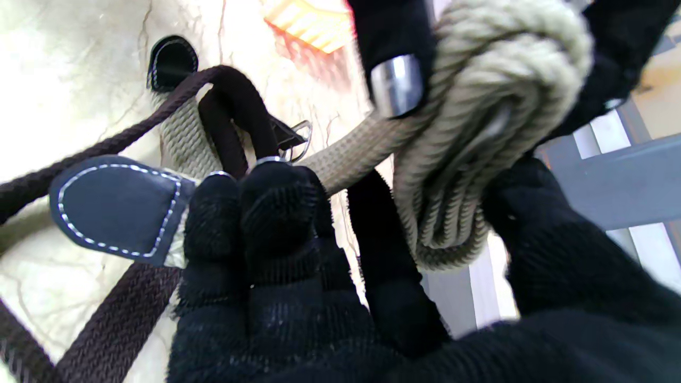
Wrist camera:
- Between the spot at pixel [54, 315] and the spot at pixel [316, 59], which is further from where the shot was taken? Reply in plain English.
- In terms of distance to the camera, between the spot at pixel [316, 59] and the spot at pixel [54, 315] the larger belongs to the spot at pixel [316, 59].
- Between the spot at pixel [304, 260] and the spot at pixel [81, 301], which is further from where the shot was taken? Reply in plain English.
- In terms of distance to the camera, between the spot at pixel [81, 301] and the spot at pixel [304, 260] the larger belongs to the spot at pixel [81, 301].
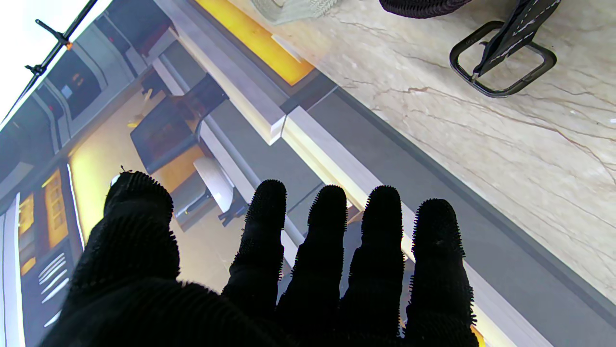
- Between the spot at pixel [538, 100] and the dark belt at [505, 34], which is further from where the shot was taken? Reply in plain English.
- In terms of distance to the camera, between the dark belt at [505, 34] and the spot at pixel [538, 100] the larger belongs to the spot at pixel [538, 100].
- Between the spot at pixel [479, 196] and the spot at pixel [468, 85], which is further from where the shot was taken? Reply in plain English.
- In terms of distance to the camera, between the spot at pixel [468, 85] and the spot at pixel [479, 196] the larger belongs to the spot at pixel [479, 196].
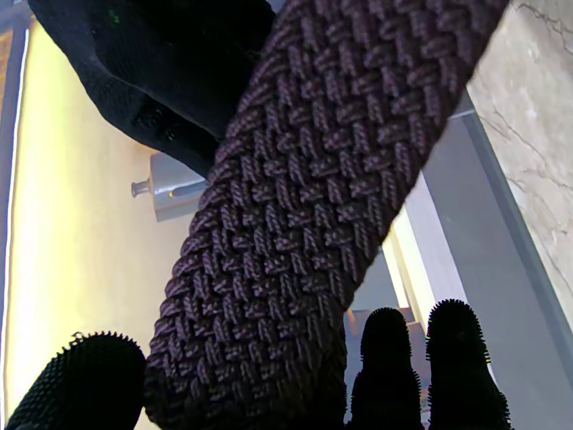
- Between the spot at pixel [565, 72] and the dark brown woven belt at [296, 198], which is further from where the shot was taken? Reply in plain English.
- In terms of distance to the camera, between the dark brown woven belt at [296, 198] and the spot at pixel [565, 72] the larger belongs to the spot at pixel [565, 72].
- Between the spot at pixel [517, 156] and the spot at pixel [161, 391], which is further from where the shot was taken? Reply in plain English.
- In terms of distance to the camera, between the spot at pixel [161, 391] and the spot at pixel [517, 156] the larger belongs to the spot at pixel [517, 156].
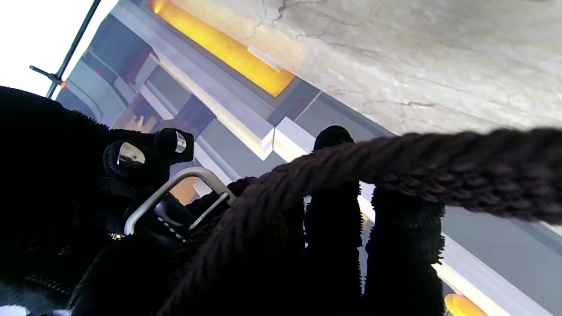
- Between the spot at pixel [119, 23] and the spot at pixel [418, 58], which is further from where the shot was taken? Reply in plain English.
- In terms of distance to the camera, between the spot at pixel [418, 58] and the spot at pixel [119, 23] the larger belongs to the spot at pixel [119, 23].
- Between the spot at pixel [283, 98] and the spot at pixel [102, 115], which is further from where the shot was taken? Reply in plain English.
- In terms of distance to the camera, between the spot at pixel [102, 115] and the spot at pixel [283, 98] the larger belongs to the spot at pixel [102, 115].
